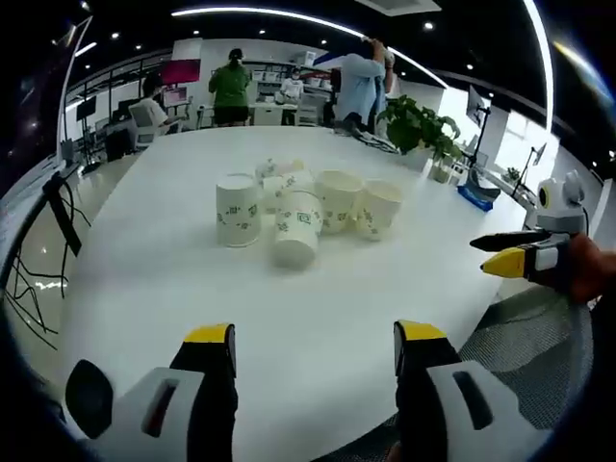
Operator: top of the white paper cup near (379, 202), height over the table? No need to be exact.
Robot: Approximately 3 inches
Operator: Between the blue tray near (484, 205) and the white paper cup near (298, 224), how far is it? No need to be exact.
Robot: Approximately 31 inches
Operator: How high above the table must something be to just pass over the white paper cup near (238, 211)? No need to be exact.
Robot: Approximately 3 inches
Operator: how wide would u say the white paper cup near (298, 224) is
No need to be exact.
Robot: Approximately 2 inches
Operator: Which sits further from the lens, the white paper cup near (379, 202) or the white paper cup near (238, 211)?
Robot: The white paper cup near (379, 202)
